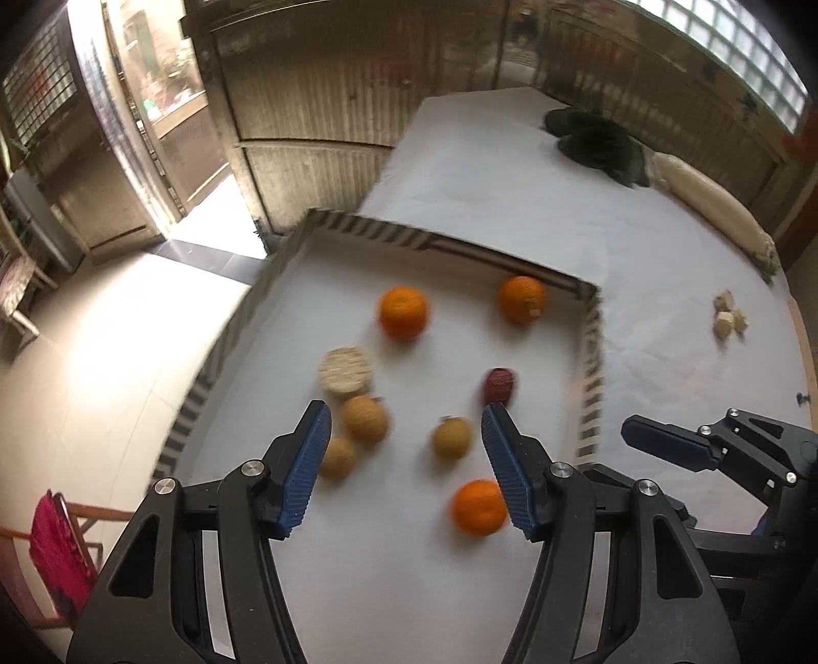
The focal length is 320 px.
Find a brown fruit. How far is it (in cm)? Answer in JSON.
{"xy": [452, 437], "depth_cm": 15.9}
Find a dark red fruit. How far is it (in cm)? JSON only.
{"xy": [499, 384], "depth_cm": 17.5}
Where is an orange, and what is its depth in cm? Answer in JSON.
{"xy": [480, 507], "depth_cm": 13.6}
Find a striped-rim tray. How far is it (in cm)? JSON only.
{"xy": [591, 357], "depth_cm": 17.8}
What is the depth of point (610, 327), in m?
0.22
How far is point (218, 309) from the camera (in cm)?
115.1
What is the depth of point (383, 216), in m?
0.27
